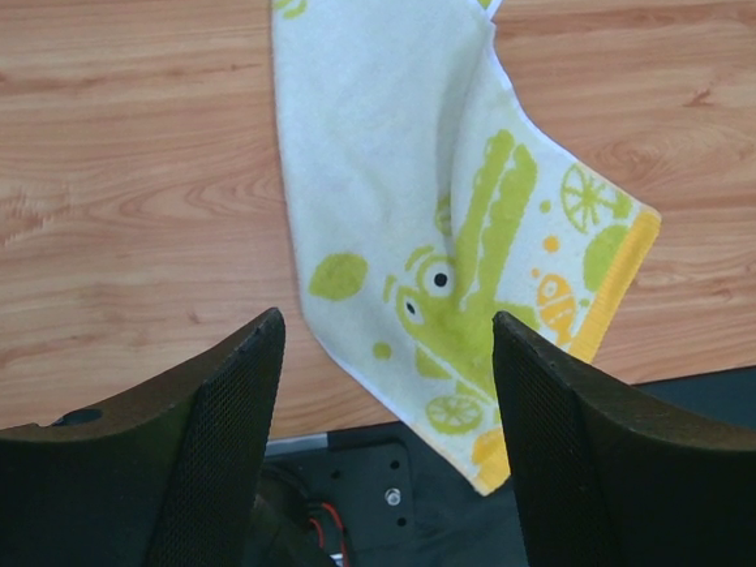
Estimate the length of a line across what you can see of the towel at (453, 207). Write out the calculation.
Physical span ≈ 22.7 cm
Edge pixels: (292, 229), (613, 186)
Apparent span = √((613 - 292)² + (229 - 186)²) = 324 px
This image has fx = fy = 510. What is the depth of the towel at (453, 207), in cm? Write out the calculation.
Distance from the camera = focal length × physical span / apparent span = 510 × 22.7 / 324 = 35.7 cm
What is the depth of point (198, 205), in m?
0.333
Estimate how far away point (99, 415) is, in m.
0.075
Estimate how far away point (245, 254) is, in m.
0.337
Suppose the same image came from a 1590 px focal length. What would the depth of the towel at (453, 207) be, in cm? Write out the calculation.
Distance from the camera = focal length × physical span / apparent span = 1590 × 22.7 / 324 = 111.4 cm
